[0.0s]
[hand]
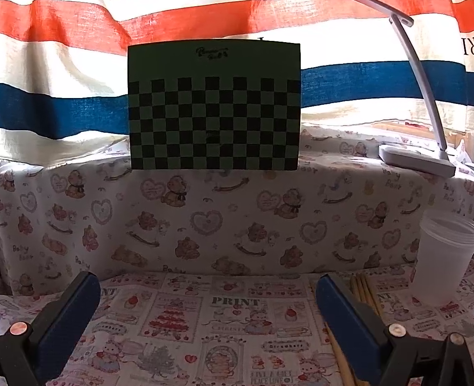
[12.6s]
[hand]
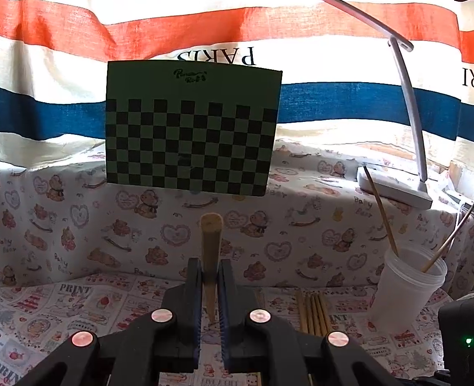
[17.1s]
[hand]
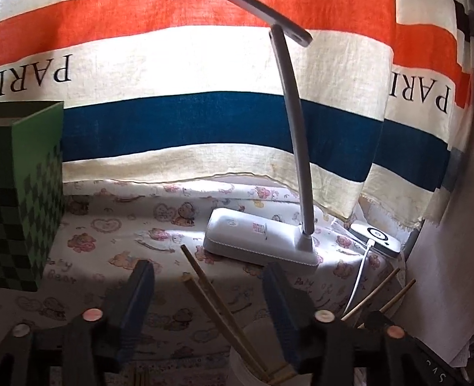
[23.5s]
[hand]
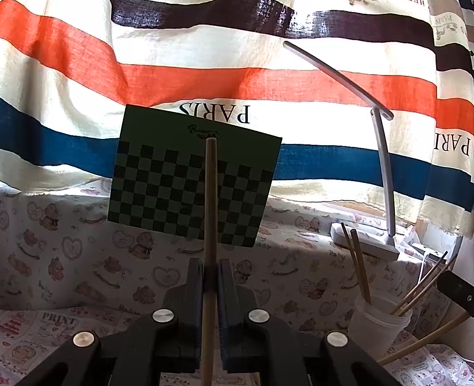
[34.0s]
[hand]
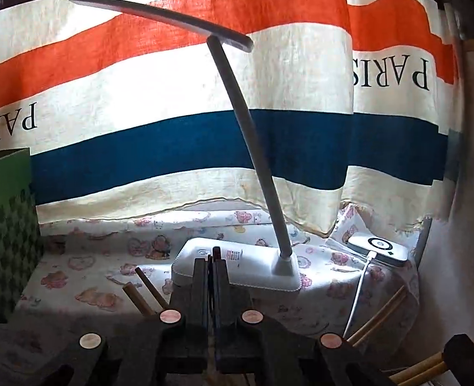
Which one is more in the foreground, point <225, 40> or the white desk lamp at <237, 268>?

Closer: point <225, 40>

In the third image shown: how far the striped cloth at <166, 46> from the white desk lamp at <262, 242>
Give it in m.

Around 0.235 meters, point to point.

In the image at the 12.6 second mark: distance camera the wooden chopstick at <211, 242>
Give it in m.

I'd say 0.100 meters.

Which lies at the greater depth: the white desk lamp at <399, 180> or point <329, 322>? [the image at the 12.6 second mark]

The farther one is the white desk lamp at <399, 180>.

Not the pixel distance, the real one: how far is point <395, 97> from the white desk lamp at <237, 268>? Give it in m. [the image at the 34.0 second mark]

Somewhere around 0.245 meters.

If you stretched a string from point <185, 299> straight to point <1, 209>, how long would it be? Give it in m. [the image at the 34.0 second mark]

The distance is about 0.191 meters.

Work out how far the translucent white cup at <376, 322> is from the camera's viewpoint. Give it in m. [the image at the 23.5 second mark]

Close to 0.272 meters.

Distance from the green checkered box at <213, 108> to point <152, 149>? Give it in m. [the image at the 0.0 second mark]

About 0.074 meters.

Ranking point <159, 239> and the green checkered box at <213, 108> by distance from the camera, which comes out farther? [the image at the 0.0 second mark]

Point <159, 239> lies farther out.

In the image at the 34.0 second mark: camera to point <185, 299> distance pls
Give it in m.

Depth: 0.088 meters.

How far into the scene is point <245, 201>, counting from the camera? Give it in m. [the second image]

Its depth is about 0.296 meters.

